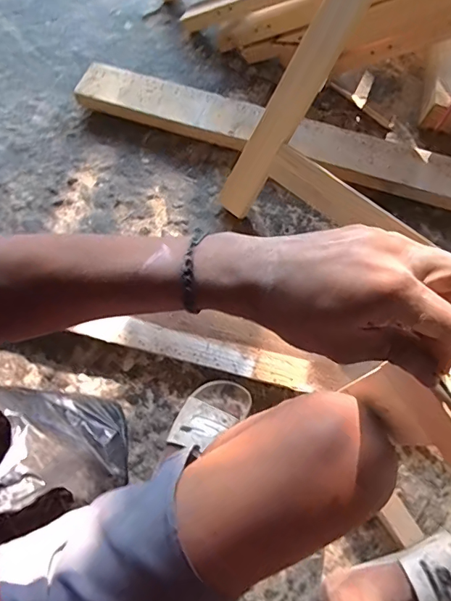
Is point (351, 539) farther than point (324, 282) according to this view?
Yes

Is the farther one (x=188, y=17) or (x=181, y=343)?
(x=188, y=17)

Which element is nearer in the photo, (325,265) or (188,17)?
(325,265)

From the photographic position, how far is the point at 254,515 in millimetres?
356

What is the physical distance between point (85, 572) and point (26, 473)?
0.172 m

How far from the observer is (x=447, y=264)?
237mm

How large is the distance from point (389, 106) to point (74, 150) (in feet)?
2.388

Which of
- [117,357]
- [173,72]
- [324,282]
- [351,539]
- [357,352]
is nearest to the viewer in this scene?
[324,282]

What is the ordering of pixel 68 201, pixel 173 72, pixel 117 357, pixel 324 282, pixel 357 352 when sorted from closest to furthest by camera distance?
pixel 324 282
pixel 357 352
pixel 117 357
pixel 68 201
pixel 173 72

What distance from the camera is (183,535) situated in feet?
1.194

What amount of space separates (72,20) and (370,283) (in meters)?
1.261

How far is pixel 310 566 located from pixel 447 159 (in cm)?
80.9

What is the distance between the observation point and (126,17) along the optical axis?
110.8 cm

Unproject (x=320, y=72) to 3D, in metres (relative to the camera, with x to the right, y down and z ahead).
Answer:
(0.163, -0.394, 0.752)

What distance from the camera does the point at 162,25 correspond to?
42.51 inches

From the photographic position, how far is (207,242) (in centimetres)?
26.8

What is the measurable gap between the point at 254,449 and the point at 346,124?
32.99 inches

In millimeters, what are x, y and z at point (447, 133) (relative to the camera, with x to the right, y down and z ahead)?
(466, -350, 916)

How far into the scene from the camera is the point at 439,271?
238 mm

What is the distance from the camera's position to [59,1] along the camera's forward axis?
1.139 m

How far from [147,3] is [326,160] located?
2.213ft

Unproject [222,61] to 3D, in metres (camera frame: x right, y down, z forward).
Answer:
(-0.008, -0.570, 1.037)

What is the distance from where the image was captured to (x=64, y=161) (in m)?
0.977
